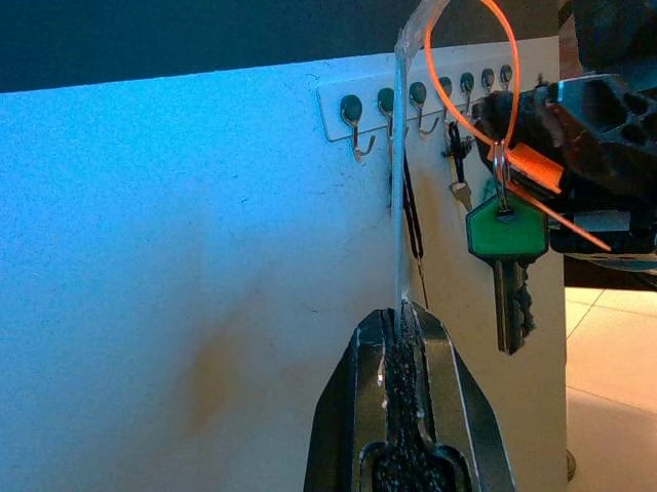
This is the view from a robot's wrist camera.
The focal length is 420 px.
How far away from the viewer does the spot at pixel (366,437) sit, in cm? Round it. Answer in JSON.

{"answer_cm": 7}

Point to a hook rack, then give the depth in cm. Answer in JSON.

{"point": [415, 100], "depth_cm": 36}

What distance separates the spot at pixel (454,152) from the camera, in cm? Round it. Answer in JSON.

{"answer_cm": 41}

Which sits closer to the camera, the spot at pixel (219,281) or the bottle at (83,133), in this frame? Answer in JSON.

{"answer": null}

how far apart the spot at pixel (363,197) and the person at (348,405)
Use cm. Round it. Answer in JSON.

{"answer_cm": null}

